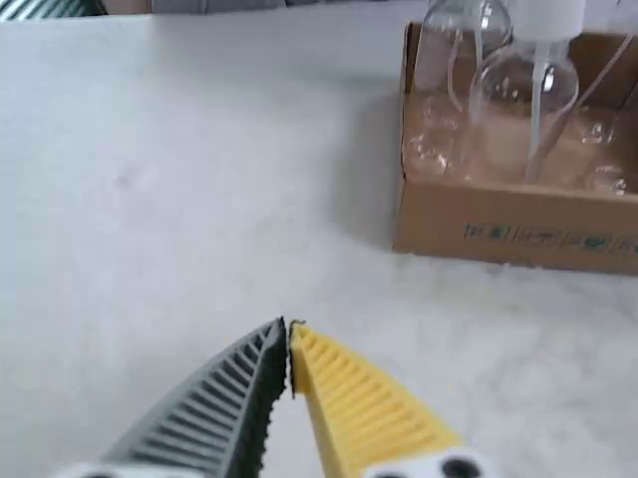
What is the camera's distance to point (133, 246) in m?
0.26

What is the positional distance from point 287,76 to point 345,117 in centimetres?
7.2

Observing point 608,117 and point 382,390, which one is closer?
point 382,390

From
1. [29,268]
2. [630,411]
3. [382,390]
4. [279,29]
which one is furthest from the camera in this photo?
[279,29]

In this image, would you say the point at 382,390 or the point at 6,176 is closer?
the point at 382,390

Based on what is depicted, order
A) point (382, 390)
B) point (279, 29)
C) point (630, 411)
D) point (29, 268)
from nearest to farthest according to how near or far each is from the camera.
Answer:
1. point (382, 390)
2. point (630, 411)
3. point (29, 268)
4. point (279, 29)

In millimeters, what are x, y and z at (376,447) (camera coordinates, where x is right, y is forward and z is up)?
(11, 86, -39)

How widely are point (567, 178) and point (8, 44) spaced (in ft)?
1.57

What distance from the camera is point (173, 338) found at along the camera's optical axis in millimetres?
218

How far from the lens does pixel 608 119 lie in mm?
304

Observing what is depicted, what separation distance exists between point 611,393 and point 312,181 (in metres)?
0.19

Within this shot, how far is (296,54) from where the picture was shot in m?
0.38

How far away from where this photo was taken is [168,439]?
0.08 m

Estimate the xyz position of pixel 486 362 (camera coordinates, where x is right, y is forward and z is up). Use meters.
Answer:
(0.074, 0.200, -0.054)

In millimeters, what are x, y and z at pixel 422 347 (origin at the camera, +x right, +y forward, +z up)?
(47, 207, -49)

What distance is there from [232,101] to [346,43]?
0.12m

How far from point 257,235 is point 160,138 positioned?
0.387 feet

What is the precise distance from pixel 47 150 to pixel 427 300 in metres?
0.27

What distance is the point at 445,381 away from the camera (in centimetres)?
19.6

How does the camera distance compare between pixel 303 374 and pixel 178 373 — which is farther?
pixel 178 373

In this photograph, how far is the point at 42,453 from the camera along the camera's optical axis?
7.34 inches

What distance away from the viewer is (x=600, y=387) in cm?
19.0

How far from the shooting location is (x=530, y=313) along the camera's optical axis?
21.4 cm
